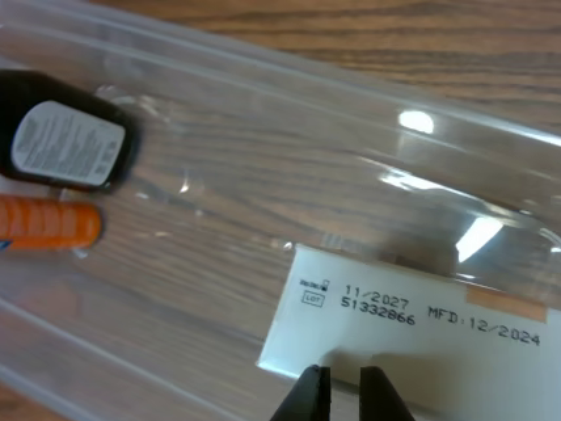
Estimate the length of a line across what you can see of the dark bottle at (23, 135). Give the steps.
True size ≈ 5.0 cm
Edges: (16, 178), (35, 72)
Size in the image = √((35 − 16)² + (178 − 72)²) = 108 px
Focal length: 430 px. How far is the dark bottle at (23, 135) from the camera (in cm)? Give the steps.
Depth = focal length × true size / size in the image = 430 × 5.0 / 108 = 19.9 cm
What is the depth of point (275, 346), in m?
0.103
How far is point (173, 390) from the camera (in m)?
0.244
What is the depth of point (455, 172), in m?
0.211
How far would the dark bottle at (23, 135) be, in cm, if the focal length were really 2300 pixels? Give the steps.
Depth = focal length × true size / size in the image = 2300 × 5.0 / 108 = 106.5 cm
